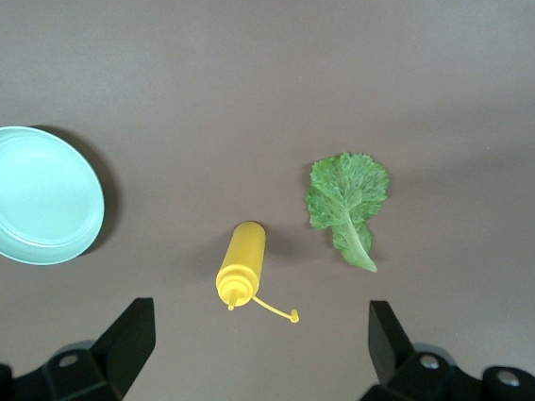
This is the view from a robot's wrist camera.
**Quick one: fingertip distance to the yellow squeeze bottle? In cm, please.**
around 23.4 centimeters

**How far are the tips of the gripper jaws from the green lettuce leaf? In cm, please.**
around 34.7 centimeters

